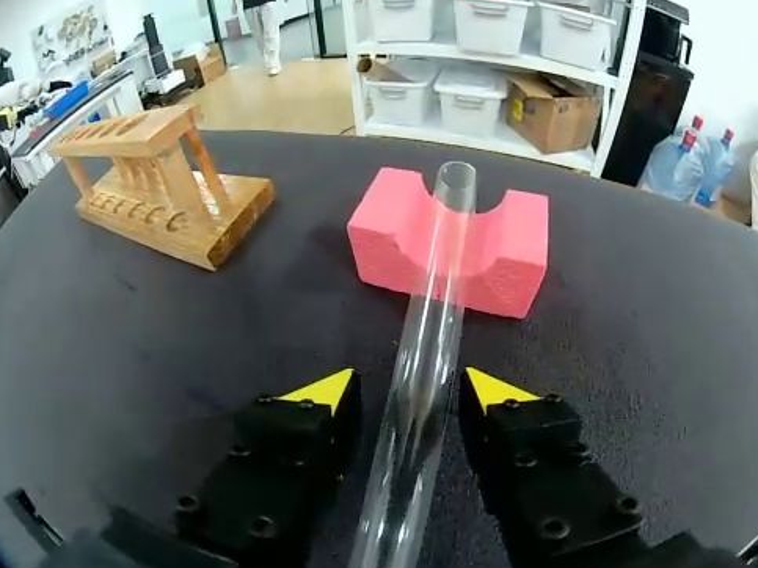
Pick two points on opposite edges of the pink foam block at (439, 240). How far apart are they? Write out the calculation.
Actual size ~ 7.9 cm
Edge pixels: (347, 223), (546, 260)
Apparent size = sqrt((546 - 347)**2 + (260 - 223)**2) = 202 px
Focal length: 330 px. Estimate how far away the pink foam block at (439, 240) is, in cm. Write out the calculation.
Distance = focal length * actual size / apparent size = 330 * 7.9 / 202 = 12.9 cm
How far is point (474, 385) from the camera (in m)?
0.094
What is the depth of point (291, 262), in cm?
16.6
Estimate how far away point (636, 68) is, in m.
1.047
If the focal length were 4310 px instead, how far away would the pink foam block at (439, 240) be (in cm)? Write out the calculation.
Distance = focal length * actual size / apparent size = 4310 * 7.9 / 202 = 168.6 cm
